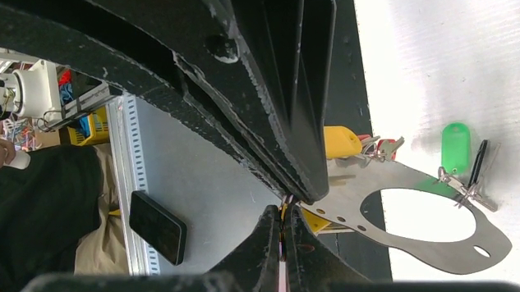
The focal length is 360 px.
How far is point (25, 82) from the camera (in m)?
0.80
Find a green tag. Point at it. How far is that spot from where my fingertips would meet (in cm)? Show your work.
Where the fingertips would meet: at (283, 211), depth ≈ 14.9 cm
Green tag: at (456, 143), depth ≈ 31.2 cm
Forward = object depth - fingertip depth = 31.2 - 14.9 = 16.3 cm
Right of the fingertips ≈ 15.1 cm
Down from the fingertips ≈ -4.0 cm
Total distance = √(forward² + right² + down²) = √(16.3² + 15.1² + (-4.0)²) = 22.6 cm
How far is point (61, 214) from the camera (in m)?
0.87
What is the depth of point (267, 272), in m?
0.08
